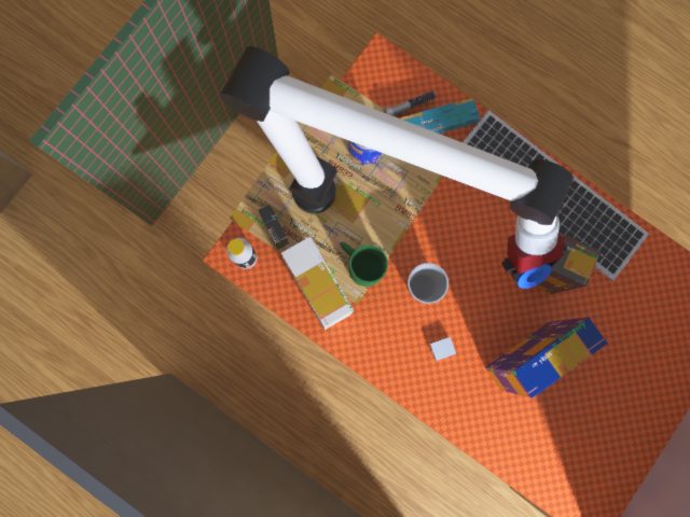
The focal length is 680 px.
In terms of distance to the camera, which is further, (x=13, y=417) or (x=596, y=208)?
(x=596, y=208)

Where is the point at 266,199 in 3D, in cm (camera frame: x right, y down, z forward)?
(-16.7, -12.6, 146.0)

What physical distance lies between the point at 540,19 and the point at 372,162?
3.640ft

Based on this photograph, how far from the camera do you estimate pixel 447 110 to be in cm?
145.7

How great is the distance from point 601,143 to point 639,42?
370mm

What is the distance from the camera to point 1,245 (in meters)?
2.08

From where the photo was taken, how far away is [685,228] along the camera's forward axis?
7.043ft

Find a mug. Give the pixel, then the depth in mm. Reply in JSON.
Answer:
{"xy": [366, 264], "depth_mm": 1445}

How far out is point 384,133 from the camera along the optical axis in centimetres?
96.2

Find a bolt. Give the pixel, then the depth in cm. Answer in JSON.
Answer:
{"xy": [410, 103], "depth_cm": 147.3}

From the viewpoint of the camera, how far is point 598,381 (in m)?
1.43

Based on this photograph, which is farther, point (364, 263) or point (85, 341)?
point (85, 341)

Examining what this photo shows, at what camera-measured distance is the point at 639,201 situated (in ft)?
7.07

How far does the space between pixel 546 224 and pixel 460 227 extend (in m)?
0.43

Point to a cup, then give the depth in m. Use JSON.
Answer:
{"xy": [428, 283], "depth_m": 1.444}

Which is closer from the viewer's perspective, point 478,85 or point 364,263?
point 364,263

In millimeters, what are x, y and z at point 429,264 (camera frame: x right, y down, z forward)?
(169, 12, 1362)

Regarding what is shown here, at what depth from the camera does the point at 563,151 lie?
2.17 metres

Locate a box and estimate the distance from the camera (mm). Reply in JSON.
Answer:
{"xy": [317, 282], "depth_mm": 1230}

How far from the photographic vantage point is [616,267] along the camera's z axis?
1.45m

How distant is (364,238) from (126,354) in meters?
0.97
